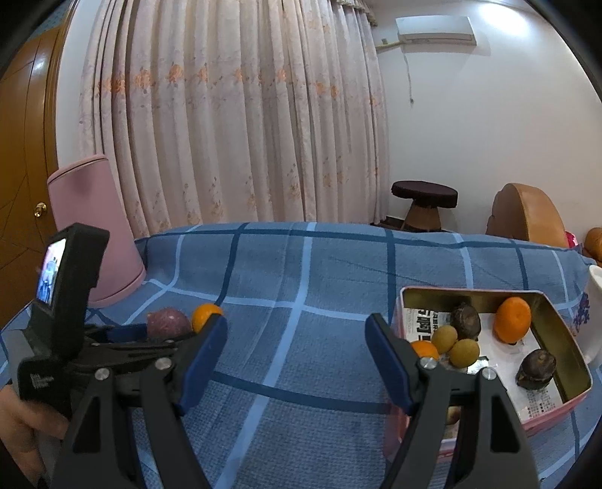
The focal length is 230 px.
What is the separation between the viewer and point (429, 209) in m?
1.68

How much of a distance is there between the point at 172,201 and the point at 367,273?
0.95 m

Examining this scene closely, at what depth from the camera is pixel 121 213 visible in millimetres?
295

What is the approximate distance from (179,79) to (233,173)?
56.9cm

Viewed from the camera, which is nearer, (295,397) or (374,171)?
(295,397)

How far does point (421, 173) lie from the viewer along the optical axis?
6.607ft

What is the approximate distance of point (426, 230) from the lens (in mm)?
1753

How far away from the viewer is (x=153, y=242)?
1.206 ft

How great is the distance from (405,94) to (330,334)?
253.6 cm

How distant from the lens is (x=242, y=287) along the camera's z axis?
285 mm

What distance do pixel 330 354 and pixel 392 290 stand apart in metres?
0.11

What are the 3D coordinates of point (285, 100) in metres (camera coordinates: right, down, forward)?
(-0.048, -0.879, 1.073)

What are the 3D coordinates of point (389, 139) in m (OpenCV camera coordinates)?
(1.015, -1.255, 2.070)

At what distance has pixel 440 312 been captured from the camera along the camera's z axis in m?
0.20

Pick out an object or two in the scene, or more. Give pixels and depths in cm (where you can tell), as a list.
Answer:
- dark stool [423,202]: 166.9 cm
- orange [205,314]
- purple fruit [167,323]: 18.6 cm
- pink cylinder [100,201]: 24.3 cm
- pink tin box [564,335]
- brown chair [526,210]

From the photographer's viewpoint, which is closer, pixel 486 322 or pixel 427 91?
pixel 486 322

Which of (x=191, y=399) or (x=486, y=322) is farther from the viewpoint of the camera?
(x=486, y=322)

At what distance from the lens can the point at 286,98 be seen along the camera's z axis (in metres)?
1.07
